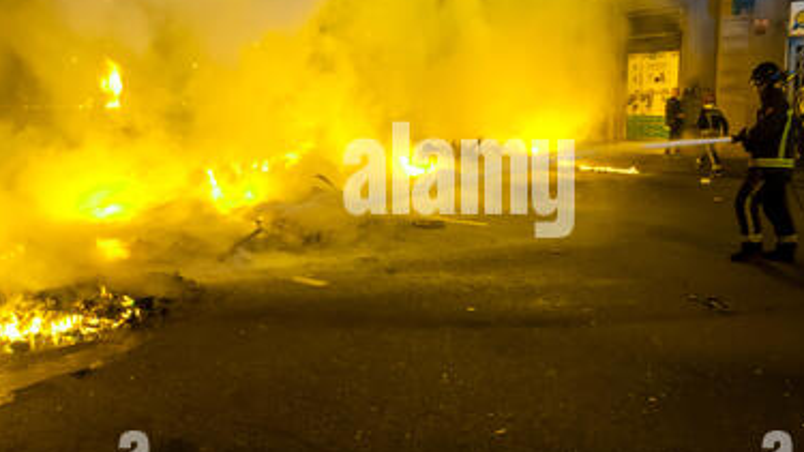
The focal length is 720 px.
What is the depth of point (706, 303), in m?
4.281
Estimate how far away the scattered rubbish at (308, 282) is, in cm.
471.1
